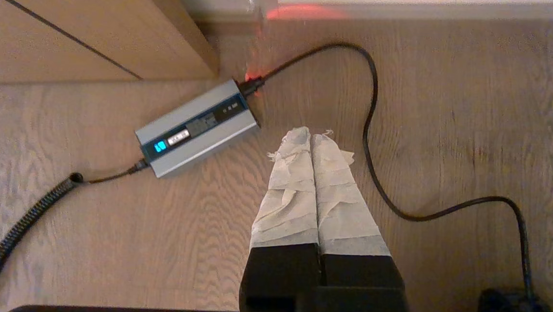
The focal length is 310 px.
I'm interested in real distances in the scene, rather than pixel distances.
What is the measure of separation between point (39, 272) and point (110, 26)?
1.779 feet

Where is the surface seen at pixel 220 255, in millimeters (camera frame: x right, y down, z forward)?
(-108, 193, 608)

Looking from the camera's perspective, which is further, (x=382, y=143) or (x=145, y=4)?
(x=382, y=143)

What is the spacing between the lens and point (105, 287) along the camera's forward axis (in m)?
0.626

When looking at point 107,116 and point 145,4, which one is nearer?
point 145,4

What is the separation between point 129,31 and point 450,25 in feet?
1.889

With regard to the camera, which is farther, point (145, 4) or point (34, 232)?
point (34, 232)

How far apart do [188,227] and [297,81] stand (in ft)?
1.178

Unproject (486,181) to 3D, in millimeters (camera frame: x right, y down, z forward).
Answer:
(394, 48, 578)

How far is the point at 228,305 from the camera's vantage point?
603 mm

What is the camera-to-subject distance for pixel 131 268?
0.622 m

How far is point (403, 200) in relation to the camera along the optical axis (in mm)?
587

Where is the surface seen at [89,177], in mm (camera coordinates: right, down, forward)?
(-383, 44, 639)

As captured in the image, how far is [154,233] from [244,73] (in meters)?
0.367

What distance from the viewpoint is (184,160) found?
1.889 feet

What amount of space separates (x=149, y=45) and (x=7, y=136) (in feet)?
1.459

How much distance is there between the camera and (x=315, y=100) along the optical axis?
61.2 centimetres

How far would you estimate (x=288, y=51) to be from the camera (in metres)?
0.621

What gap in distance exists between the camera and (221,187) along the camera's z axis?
24.23 inches

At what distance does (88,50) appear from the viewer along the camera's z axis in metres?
0.480

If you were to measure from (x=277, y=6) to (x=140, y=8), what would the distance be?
0.298 metres
